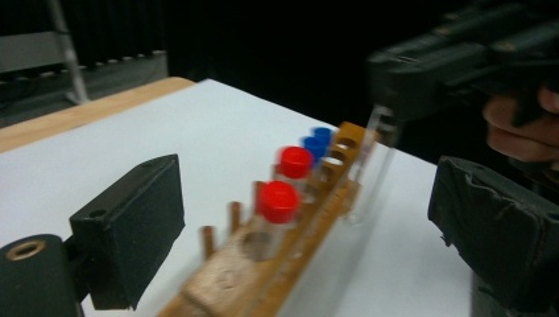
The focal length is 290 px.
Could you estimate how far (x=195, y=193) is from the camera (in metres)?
0.32

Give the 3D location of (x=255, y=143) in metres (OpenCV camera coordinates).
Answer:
(-0.034, -0.022, 0.418)

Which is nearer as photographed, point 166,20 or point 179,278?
point 179,278

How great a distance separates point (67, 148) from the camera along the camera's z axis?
353 mm

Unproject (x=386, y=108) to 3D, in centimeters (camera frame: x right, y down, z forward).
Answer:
(5.2, -2.4, 13.6)

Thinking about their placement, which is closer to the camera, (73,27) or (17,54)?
(17,54)

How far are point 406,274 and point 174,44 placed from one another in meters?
1.45

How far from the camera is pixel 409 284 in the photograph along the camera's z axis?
10.33 inches

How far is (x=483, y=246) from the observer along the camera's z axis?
71 millimetres

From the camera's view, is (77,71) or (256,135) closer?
(256,135)

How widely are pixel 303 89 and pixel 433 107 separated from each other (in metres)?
0.97

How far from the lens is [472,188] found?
7.5 centimetres

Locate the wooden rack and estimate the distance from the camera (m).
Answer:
(277, 264), 0.165 m

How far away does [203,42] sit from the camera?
1.37 meters

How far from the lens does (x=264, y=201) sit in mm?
138

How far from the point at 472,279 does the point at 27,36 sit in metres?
1.85

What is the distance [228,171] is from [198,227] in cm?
9.5

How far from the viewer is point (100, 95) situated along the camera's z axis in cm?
169.4
